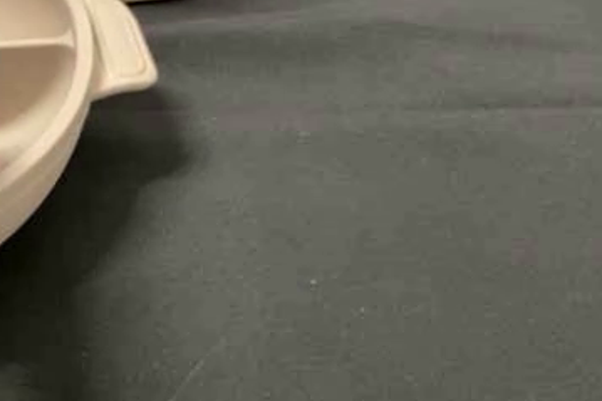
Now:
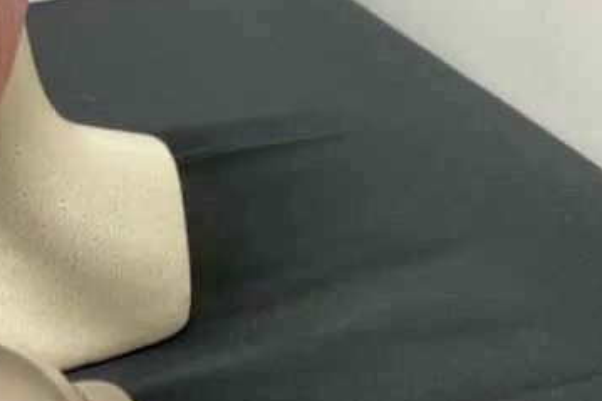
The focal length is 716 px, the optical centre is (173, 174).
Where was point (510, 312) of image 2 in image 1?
[557, 35]
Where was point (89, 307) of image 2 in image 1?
out of view
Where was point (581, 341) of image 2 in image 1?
out of view
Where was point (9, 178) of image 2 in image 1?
out of view
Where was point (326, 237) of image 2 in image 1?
out of view
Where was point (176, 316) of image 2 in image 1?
out of view
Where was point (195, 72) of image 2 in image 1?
out of view
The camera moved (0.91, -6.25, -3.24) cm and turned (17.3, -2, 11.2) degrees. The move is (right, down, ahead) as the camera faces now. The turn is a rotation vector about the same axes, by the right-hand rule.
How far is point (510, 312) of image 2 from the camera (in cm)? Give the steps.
Match in image 1: (557, 35)
Lens distortion: too large to triangulate
Estimated depth ≈ 34.6 cm
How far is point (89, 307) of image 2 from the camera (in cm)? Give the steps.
Match in image 1: out of view, so can't triangulate
Estimated depth ≈ 34.6 cm
